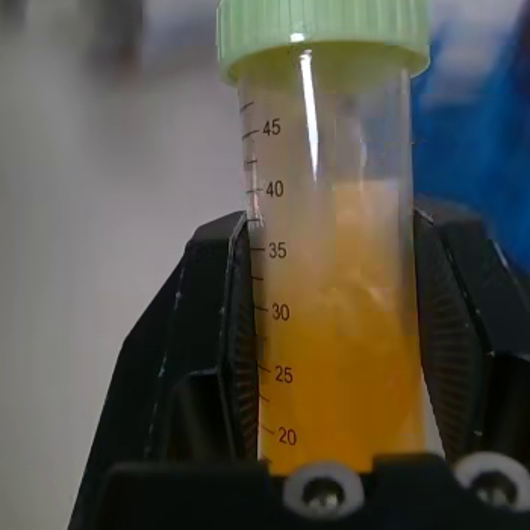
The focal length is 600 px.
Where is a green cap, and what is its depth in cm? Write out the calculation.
Pixel: (309, 3)
Endpoints: (217, 25), (428, 17)
Span in the image = √((428 − 217)² + (25 − 17)²) = 211 px
Actual span ≈ 3.3 cm
Depth = focal length × actual span / span in the image = 600 × 3.3 / 211 = 9.4 cm
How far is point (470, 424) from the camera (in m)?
0.069
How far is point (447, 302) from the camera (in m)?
0.079
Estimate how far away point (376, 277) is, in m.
0.089
